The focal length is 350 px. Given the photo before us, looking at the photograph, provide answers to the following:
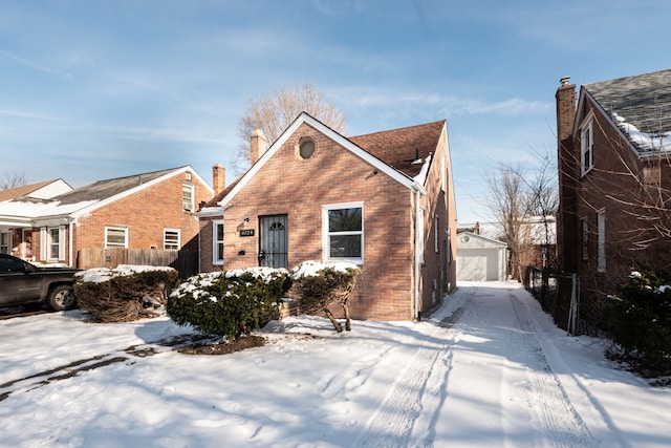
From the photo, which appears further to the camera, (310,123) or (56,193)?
(56,193)

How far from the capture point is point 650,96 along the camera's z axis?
29.2 ft

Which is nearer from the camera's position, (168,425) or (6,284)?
(168,425)

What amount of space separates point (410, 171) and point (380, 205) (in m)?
1.83

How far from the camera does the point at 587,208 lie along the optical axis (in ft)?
34.8

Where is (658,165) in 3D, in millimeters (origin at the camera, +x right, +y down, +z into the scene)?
(5845, -1061, 6258)

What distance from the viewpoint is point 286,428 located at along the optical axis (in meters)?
3.55

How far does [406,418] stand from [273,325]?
17.5 ft

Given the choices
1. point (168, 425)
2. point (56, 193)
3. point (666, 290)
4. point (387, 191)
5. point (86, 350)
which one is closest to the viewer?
point (168, 425)

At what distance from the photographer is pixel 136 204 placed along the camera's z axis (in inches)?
744

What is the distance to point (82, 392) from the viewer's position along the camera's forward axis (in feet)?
14.7

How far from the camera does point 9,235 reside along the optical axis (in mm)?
19469

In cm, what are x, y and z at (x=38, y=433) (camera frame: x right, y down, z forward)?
(-300, 212, 349)

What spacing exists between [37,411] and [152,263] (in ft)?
43.6

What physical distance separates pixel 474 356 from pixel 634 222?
4.90 metres

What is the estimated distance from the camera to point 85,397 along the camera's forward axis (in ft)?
14.3

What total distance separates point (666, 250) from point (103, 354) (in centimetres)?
1099

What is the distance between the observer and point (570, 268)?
38.9 ft

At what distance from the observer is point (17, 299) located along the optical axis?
9.78 metres

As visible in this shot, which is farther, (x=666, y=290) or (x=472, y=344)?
(x=472, y=344)

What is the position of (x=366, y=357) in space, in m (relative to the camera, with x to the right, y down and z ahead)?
(0.53, 2.28, 5.94)

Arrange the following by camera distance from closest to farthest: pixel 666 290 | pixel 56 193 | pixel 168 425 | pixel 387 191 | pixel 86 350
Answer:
1. pixel 168 425
2. pixel 666 290
3. pixel 86 350
4. pixel 387 191
5. pixel 56 193

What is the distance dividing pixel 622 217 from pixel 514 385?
227 inches
